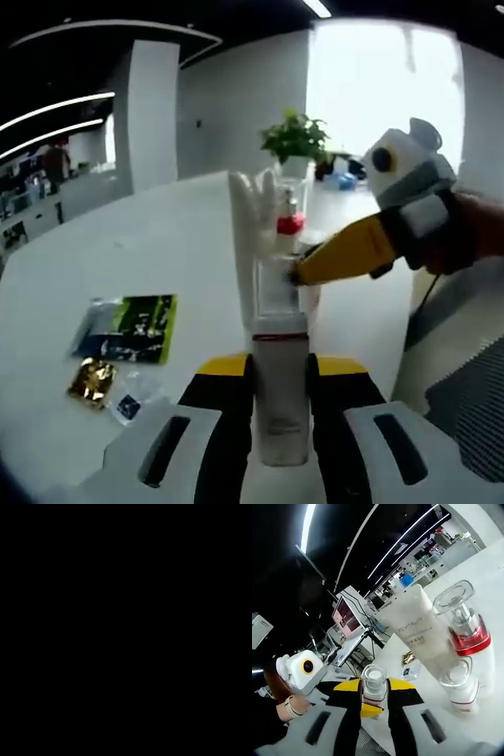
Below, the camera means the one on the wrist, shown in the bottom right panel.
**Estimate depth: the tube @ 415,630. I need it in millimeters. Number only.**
101

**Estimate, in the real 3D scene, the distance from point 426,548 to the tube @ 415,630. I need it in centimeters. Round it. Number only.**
492

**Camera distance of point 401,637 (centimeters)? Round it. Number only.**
12

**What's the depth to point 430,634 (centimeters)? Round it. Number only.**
9

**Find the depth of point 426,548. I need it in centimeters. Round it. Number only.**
323

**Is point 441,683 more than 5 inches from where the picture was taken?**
No

